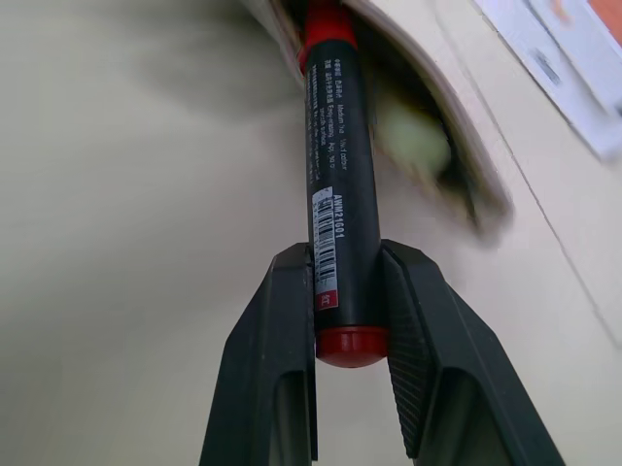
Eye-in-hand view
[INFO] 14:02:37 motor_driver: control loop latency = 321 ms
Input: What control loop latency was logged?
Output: The logged control loop latency was 321 ms.
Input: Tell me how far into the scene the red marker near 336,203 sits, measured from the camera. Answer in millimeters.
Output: ~93 millimetres.
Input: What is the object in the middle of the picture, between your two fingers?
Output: A black and red marker
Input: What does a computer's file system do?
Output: It organizes how data is stored and found as files on a storage device.
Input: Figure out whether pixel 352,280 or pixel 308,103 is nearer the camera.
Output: Pixel 352,280.
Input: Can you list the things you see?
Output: I see a black and red marker, an open pouch, some white and orange items in the corner, and my dark gripper fingers.
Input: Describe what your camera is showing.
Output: My dark gripper fingers are on either side of a black marker with red ends, whose far end is at the opening of a pouch above a pale surface.
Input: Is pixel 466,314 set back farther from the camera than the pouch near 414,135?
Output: No.
